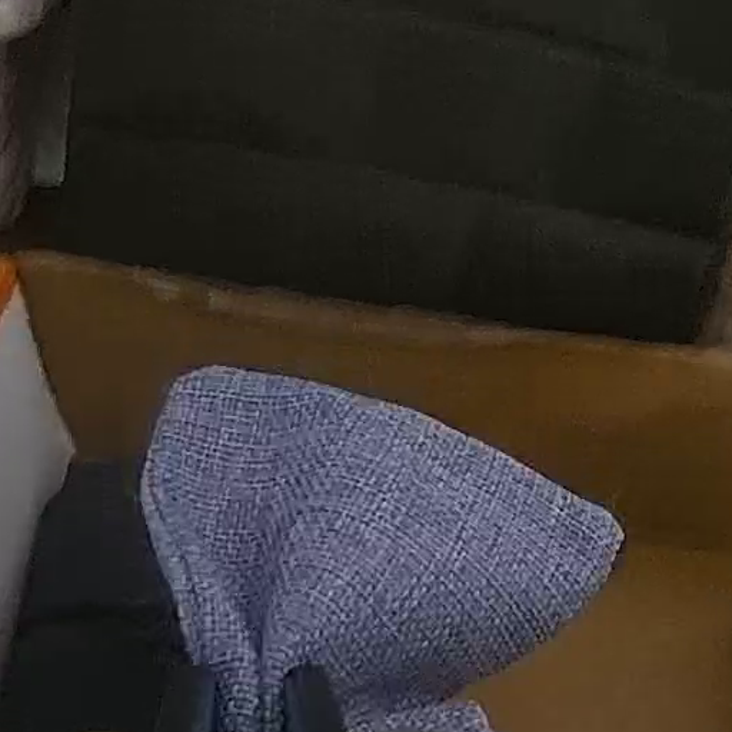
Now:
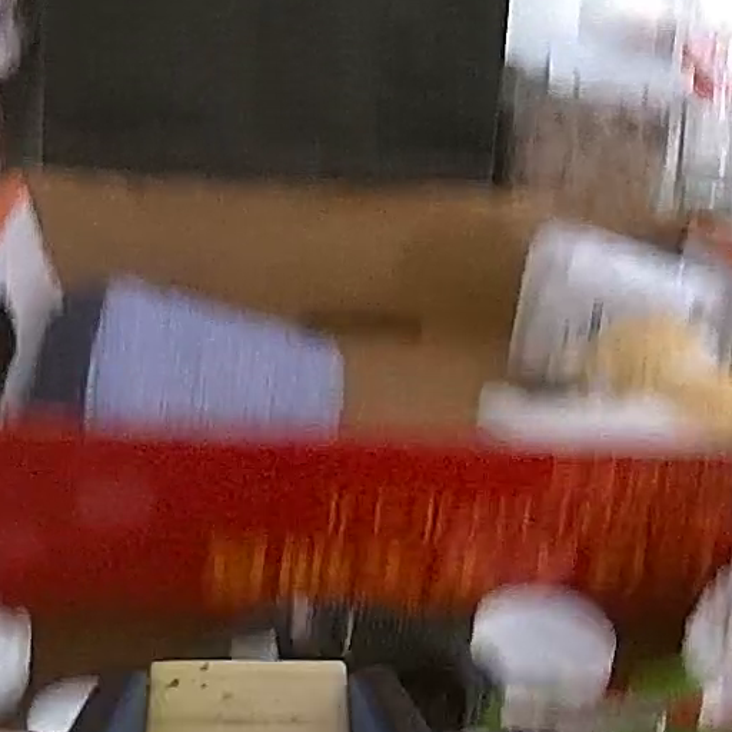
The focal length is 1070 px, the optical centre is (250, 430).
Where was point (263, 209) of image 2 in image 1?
[400, 345]
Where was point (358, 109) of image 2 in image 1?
[535, 147]
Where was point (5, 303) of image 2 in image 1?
out of view
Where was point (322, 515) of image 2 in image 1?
out of view
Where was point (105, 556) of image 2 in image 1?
out of view
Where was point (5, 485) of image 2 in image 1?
out of view
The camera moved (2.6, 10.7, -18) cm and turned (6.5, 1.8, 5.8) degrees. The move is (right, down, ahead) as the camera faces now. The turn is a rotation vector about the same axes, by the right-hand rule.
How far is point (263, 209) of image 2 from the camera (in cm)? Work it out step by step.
In image 1: (400, 345)
Lens distortion: small
With the camera's turn undone = (400, 345) rotated by (-6.5, -1.8, -5.8) degrees = (362, 454)
Disparity in y = 454 - 209 = 245 px
Pixels from centre = 454 - 430 = 24 px
Depth = (focal length * move down - pixels from centre * move ahead) / disparity = (1070 * 10.7 - 24 * (-18)) / 245 = (11449 - (-432)) / 245 = 11881 / 245 = 48.5 cm
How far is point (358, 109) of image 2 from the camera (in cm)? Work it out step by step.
In image 1: (535, 147)
Lens distortion: too large to triangulate
Depth ~ 57.4 cm
